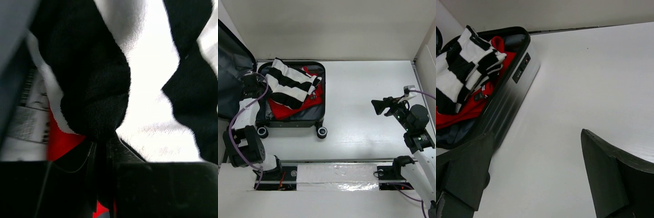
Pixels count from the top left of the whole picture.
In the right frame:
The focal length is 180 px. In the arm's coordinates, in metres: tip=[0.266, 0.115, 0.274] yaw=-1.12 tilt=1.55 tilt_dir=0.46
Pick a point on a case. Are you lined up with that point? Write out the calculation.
Case: pixel (515, 91)
Spot straight below the gripper: (593, 198)
Error right in the image ≈ -0.151 m
Error up in the image ≈ 0.271 m
Image right, in the arm's axes = (cos(yaw), sin(yaw)) = (cos(-1.12), sin(-1.12)) = (0.436, -0.900)
Image up, in the arm's axes = (-sin(yaw), cos(yaw)) = (0.900, 0.436)
Move = error right × image right + error up × image up = -0.151 × (0.436, -0.900) + 0.271 × (0.900, 0.436) = (0.178, 0.254) m
Target = tip + move = (0.266, 0.115) + (0.178, 0.254) = (0.444, 0.369) m
Length of the move = √(0.178² + 0.254²) = 0.310 m
Lined up (within 0.02 m)? 0.310 ≥ 0.02, so no
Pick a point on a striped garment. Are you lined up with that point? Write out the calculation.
Striped garment: pixel (461, 72)
Spot straight below the gripper: (593, 198)
Error right in the image ≈ -0.253 m
Error up in the image ≈ 0.283 m
Image right, in the arm's axes = (cos(yaw), sin(yaw)) = (cos(-1.12), sin(-1.12)) = (0.436, -0.900)
Image up, in the arm's axes = (-sin(yaw), cos(yaw)) = (0.900, 0.436)
Move = error right × image right + error up × image up = -0.253 × (0.436, -0.900) + 0.283 × (0.900, 0.436) = (0.144, 0.351) m
Target = tip + move = (0.266, 0.115) + (0.144, 0.351) = (0.410, 0.466) m
Length of the move = √(0.144² + 0.351²) = 0.379 m
Lined up (within 0.02 m)? 0.379 ≥ 0.02, so no
